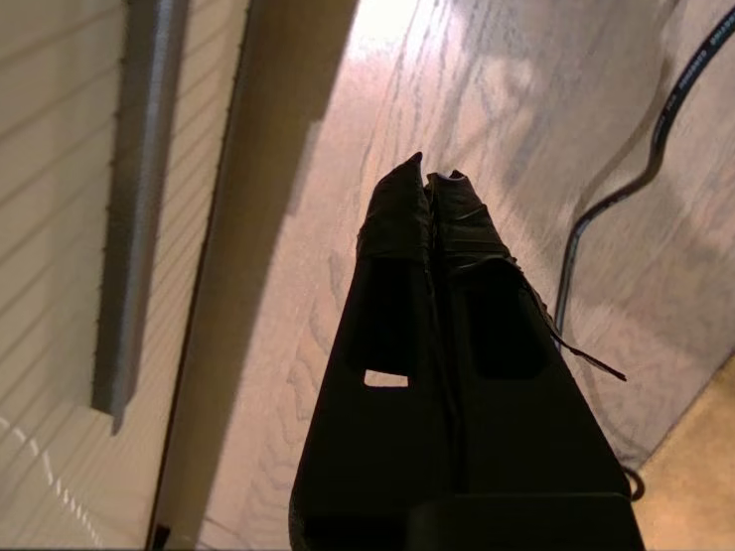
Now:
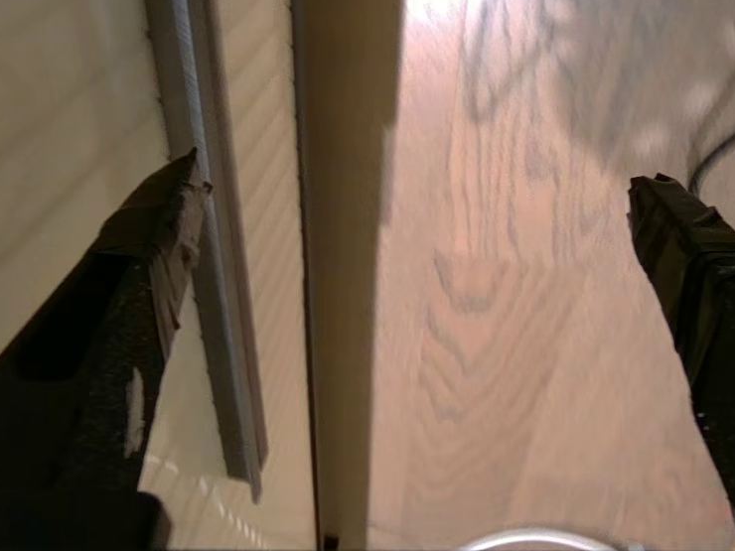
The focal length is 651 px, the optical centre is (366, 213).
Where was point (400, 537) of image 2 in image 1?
[234, 536]
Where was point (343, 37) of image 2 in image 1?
[292, 23]
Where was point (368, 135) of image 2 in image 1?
[295, 123]
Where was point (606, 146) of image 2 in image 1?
[508, 182]
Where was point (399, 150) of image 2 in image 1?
[320, 144]
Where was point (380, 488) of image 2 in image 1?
[226, 482]
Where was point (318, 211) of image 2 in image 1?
[228, 187]
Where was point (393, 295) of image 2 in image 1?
[283, 286]
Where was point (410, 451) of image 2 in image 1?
[264, 447]
